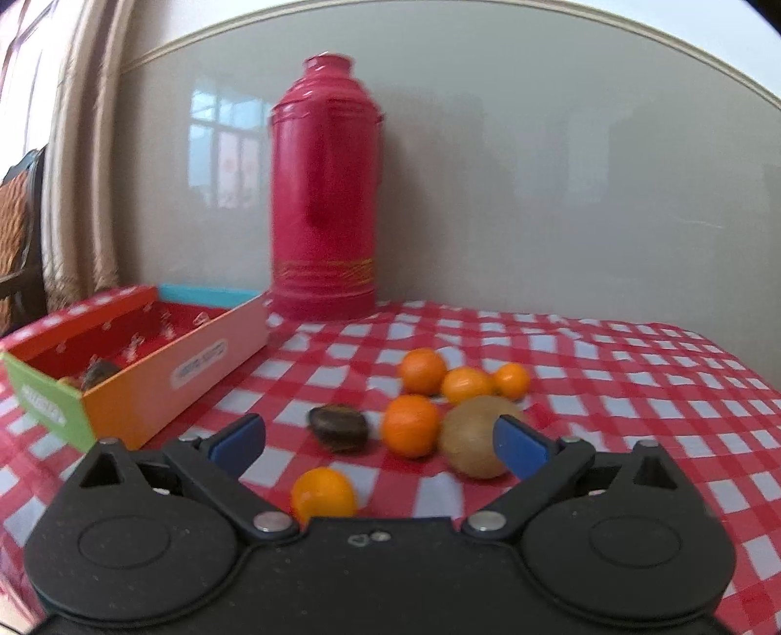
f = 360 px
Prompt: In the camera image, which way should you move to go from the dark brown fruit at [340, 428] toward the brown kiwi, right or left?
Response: right

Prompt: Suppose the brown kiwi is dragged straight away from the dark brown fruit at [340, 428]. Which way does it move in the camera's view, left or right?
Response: right

